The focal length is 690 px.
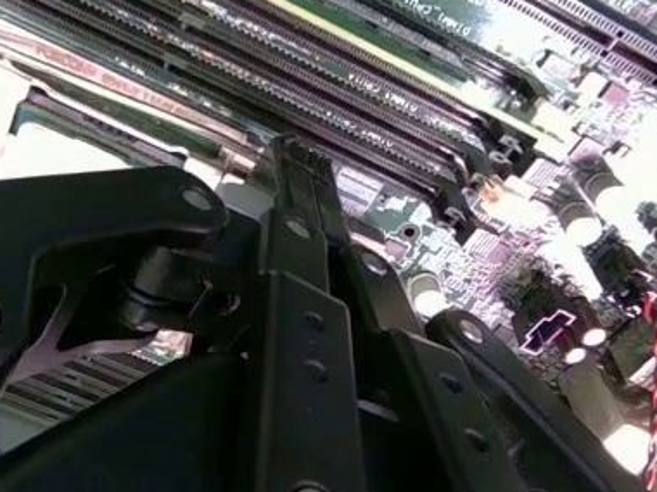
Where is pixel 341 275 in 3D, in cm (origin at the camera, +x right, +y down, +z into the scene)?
(0.2, 0.5, 12.2)

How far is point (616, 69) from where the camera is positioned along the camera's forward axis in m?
0.155

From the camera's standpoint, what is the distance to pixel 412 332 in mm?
115

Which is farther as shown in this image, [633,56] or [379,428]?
[633,56]

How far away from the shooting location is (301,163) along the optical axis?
0.476 feet

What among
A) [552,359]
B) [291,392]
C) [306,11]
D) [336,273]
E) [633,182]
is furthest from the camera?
[552,359]

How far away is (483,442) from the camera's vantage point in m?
0.089

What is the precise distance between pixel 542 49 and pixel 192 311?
3.84 inches

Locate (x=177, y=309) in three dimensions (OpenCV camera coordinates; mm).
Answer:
(-24, 10, 108)

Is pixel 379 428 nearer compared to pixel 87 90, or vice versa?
pixel 379 428

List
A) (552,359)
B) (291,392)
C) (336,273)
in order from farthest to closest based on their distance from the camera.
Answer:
(552,359), (336,273), (291,392)

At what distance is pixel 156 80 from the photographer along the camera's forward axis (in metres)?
0.153

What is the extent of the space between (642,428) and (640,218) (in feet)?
0.172

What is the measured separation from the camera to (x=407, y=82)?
15.4 cm

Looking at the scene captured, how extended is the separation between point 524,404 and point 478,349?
0.039 feet

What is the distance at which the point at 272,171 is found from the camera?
0.139 metres

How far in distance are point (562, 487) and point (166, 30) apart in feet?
0.377

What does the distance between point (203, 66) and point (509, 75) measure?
0.221 ft

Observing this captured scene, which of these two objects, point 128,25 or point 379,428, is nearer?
point 379,428

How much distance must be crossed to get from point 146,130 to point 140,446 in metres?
0.103

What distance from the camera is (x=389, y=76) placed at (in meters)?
0.153

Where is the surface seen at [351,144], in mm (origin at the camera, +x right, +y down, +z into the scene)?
(5, -24, 162)

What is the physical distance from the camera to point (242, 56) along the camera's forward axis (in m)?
0.150
